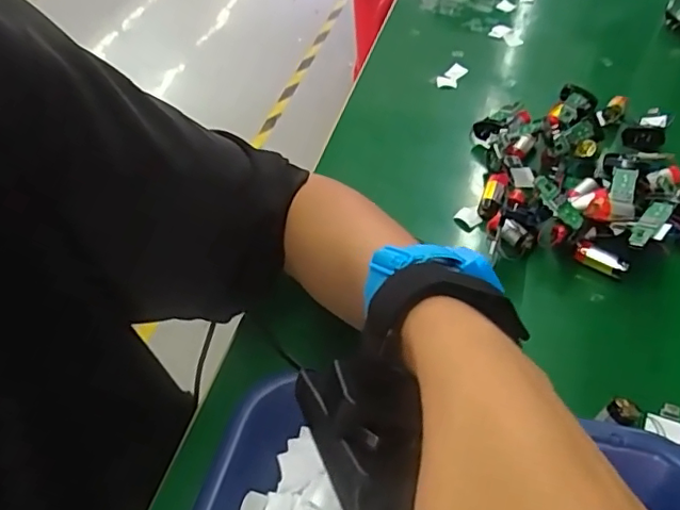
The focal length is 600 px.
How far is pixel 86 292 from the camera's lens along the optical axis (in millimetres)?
300

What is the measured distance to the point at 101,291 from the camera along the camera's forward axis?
30.6 cm

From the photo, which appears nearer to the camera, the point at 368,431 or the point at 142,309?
the point at 368,431

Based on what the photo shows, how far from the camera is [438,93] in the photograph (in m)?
0.562

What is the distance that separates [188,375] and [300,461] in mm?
111

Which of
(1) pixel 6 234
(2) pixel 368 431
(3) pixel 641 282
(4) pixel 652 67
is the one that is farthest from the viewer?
(4) pixel 652 67

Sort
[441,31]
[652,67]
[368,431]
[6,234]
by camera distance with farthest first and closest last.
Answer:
[441,31] → [652,67] → [6,234] → [368,431]

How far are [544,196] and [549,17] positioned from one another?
1.049 ft

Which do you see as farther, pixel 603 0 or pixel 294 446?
pixel 603 0

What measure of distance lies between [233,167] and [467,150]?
0.257 metres

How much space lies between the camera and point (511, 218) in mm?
418

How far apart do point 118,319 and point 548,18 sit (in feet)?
1.748

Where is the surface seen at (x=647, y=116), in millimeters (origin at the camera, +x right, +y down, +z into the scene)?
(269, -121, 493)

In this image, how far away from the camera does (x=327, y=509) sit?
1.069 ft

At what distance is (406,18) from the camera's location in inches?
25.92

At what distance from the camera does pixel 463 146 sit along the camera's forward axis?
1.693ft

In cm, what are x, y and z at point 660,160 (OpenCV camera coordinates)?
(25.1, -7.4, 44.2)

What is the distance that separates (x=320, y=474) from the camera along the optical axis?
338mm

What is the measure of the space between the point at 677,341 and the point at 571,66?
288 mm

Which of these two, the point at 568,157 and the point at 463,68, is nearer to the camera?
the point at 568,157

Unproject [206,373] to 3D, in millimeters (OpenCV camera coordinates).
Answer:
(-89, 79, 421)

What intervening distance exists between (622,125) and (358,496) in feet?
1.360

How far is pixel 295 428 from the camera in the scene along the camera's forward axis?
352 millimetres
